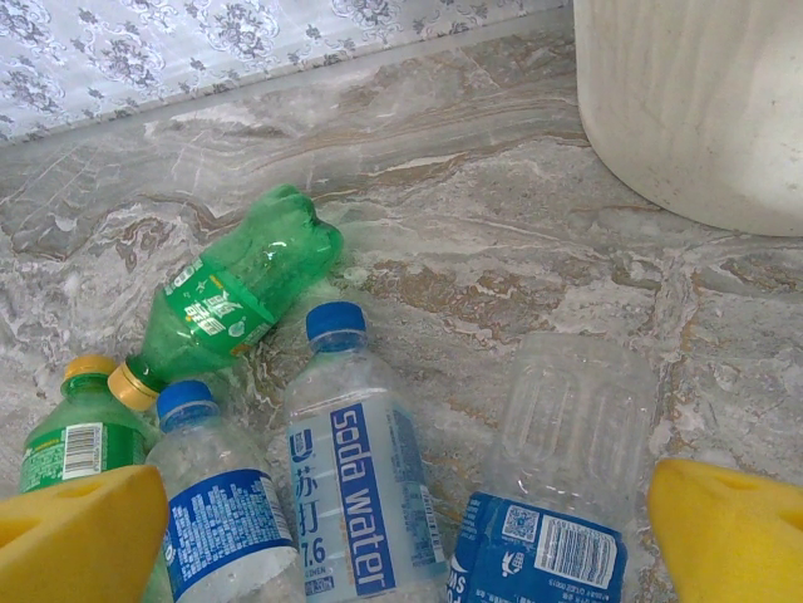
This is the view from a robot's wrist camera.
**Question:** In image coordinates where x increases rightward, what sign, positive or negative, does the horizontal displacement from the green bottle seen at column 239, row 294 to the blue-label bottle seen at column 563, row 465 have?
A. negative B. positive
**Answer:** B

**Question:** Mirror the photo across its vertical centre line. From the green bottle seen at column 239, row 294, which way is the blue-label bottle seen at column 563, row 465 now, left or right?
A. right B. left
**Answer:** B

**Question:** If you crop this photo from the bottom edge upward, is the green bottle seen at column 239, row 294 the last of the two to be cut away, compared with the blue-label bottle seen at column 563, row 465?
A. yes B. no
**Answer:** A

